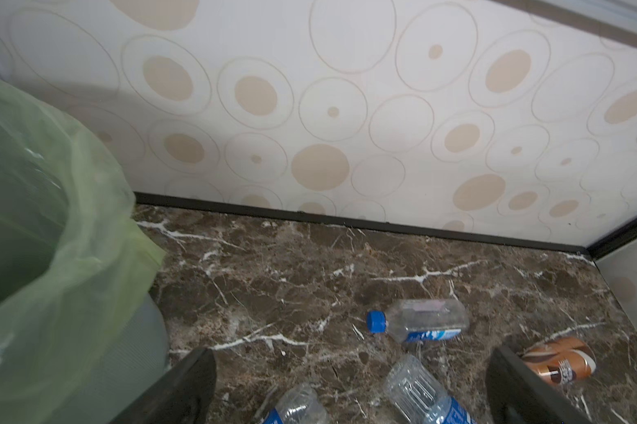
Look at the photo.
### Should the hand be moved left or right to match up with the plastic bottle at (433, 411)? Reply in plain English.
Relative to the gripper, the plastic bottle at (433, 411) is on the right.

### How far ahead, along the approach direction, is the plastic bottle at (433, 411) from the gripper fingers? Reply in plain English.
Along the gripper's pointing direction, the plastic bottle at (433, 411) lies ahead of the fingertips by 5.6 inches.

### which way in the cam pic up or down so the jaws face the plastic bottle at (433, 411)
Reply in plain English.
In the wrist camera frame, the gripper points at the plastic bottle at (433, 411) by going down.

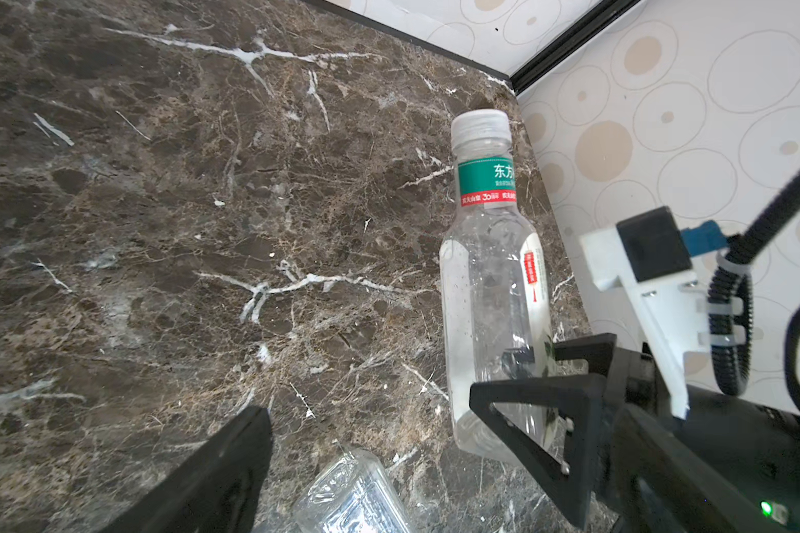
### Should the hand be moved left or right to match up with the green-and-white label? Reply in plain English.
Relative to the gripper, the green-and-white label is on the right.

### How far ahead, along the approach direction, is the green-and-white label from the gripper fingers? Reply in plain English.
Along the gripper's pointing direction, the green-and-white label lies ahead of the fingertips by 5.9 inches.

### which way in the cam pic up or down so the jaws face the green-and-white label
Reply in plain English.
In the wrist camera frame, the gripper points at the green-and-white label by going up.

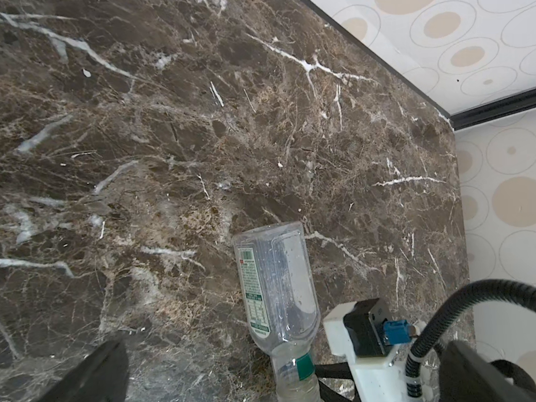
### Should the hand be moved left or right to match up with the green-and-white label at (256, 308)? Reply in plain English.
Relative to the gripper, the green-and-white label at (256, 308) is on the left.

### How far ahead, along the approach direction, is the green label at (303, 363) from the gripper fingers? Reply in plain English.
Along the gripper's pointing direction, the green label at (303, 363) lies ahead of the fingertips by 5.0 inches.

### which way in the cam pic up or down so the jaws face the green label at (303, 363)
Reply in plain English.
In the wrist camera frame, the gripper points at the green label at (303, 363) by going down.

